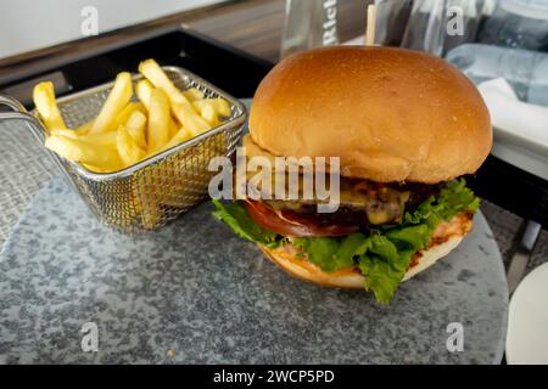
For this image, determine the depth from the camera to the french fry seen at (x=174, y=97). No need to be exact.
370 millimeters
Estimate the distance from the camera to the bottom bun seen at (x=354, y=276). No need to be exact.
335 millimeters
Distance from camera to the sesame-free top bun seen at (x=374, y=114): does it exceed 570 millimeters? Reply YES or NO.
NO
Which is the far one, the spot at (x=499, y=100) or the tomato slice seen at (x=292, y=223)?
the spot at (x=499, y=100)
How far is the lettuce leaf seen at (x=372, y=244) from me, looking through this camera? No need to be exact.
327 millimeters
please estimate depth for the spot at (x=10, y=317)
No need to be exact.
326 millimeters
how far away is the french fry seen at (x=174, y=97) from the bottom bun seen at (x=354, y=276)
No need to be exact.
131 millimeters
